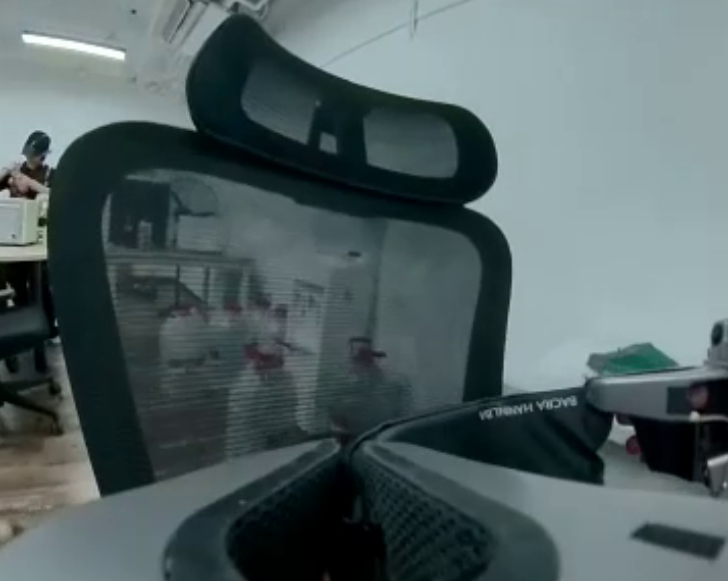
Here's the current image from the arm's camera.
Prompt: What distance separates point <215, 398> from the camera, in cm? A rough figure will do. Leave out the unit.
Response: 24

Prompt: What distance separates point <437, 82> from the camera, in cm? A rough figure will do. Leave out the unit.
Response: 129

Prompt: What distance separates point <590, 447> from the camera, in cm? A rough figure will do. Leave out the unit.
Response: 19

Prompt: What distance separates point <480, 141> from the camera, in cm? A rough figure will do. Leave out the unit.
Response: 37

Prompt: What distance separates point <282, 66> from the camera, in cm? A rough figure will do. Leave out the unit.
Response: 27

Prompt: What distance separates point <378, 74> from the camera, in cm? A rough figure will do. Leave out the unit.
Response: 154

